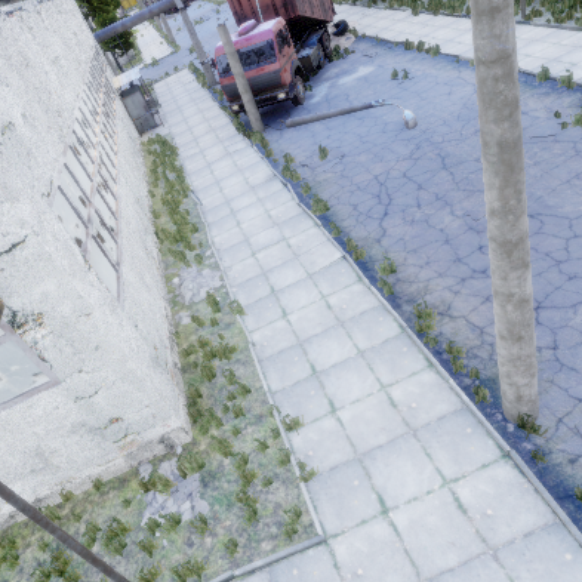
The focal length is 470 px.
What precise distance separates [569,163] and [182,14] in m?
24.0

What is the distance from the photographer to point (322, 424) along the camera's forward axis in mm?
8984

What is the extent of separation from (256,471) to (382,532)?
2.36 meters

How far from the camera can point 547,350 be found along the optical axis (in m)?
8.79

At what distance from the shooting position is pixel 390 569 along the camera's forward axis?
7.00 metres

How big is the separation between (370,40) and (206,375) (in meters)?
22.1

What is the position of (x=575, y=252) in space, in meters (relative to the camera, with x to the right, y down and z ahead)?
(5.66, -0.81, 10.22)

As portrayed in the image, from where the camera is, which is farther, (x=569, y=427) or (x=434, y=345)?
(x=434, y=345)

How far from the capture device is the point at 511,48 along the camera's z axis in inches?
172

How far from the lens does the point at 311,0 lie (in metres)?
22.5

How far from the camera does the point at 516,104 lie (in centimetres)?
470

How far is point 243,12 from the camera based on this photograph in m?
21.4

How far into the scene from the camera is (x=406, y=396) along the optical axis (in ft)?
29.2

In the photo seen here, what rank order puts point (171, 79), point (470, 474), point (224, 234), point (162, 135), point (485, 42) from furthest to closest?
1. point (171, 79)
2. point (162, 135)
3. point (224, 234)
4. point (470, 474)
5. point (485, 42)

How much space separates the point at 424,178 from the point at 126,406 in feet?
33.4

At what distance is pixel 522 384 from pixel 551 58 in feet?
47.4

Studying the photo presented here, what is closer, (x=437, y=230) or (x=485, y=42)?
(x=485, y=42)

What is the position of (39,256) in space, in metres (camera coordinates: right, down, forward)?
(-3.63, -0.49, 6.45)

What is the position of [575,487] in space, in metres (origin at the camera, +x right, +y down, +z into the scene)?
(3.69, 2.57, 6.85)

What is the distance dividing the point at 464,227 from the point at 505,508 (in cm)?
662

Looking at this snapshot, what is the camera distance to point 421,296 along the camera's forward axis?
34.7ft

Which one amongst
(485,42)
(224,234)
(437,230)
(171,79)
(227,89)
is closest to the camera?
(485,42)

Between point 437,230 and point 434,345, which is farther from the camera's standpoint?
point 437,230
